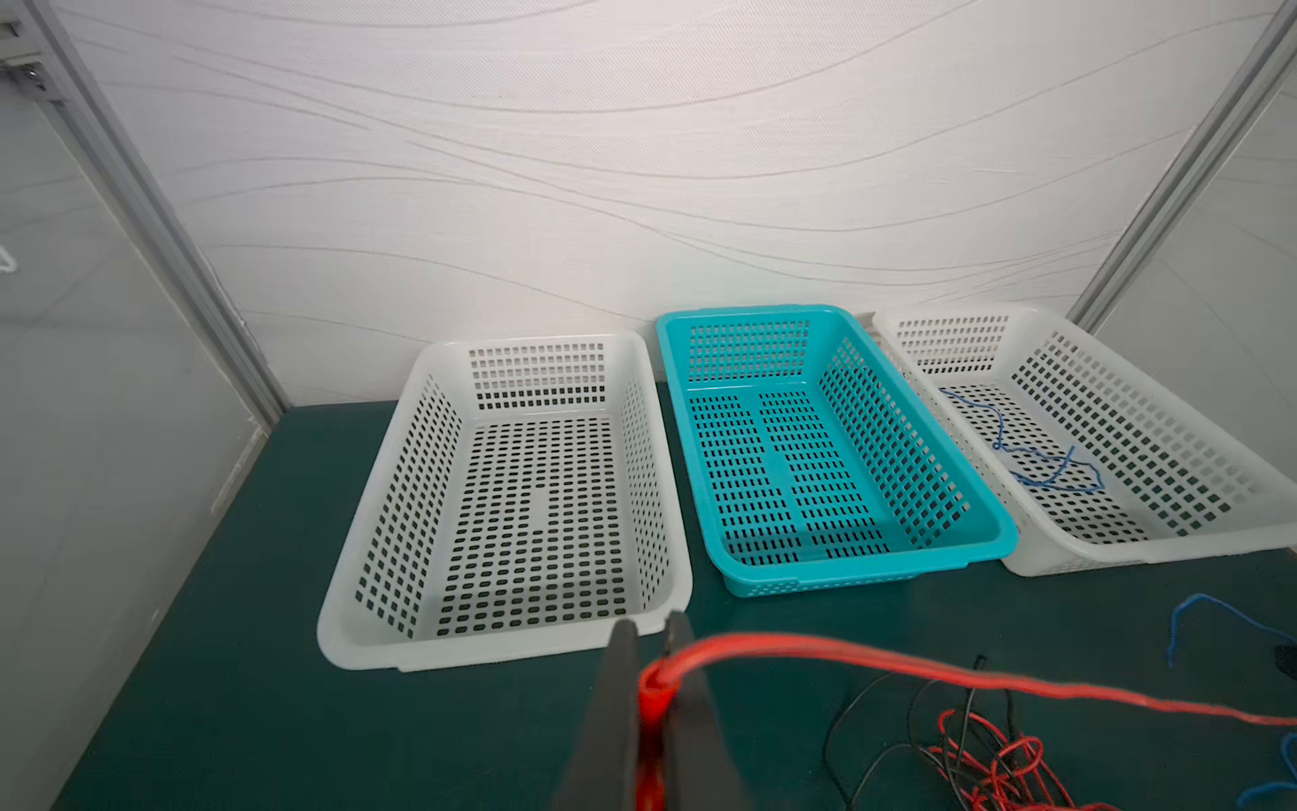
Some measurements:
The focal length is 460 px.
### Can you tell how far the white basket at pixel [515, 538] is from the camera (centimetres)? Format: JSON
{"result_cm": 46.9}

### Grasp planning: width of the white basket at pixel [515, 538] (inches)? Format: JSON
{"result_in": 10.4}

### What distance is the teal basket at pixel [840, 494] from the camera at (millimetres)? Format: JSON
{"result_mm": 522}

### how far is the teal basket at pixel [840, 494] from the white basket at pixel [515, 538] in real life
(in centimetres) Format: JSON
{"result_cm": 36.3}

